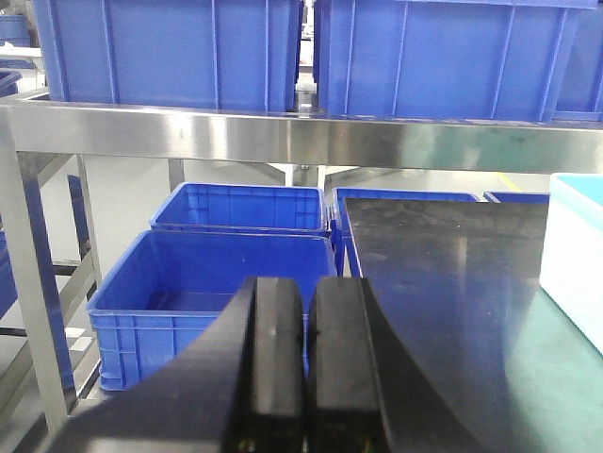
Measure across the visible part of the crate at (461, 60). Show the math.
True size: about 32.6 cm
Opposite edges: (320, 60), (567, 60)
Size in the image = 567 - 320 = 247 px
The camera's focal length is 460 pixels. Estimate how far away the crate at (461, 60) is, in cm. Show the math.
Depth = focal length * true size / size in the image = 460 * 32.6 / 247 = 60.7 cm
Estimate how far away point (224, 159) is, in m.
0.61
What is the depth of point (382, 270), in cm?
44.7
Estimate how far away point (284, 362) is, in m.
0.09
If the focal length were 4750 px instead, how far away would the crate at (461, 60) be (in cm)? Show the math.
Depth = focal length * true size / size in the image = 4750 * 32.6 / 247 = 626.9 cm
